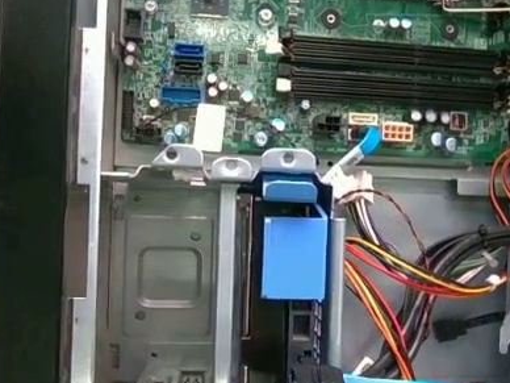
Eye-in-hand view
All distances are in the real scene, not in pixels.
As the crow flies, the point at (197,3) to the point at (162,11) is 0.8 in.
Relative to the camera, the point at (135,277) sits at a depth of 12.5 in.
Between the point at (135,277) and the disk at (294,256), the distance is 6.9 in.
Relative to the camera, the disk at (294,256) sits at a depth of 6.6 in.
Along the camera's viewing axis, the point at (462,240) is 11.2 in out.
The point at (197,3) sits 12.1 in from the camera.
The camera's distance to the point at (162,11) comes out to 12.1 in.
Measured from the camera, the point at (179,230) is 12.6 in away.
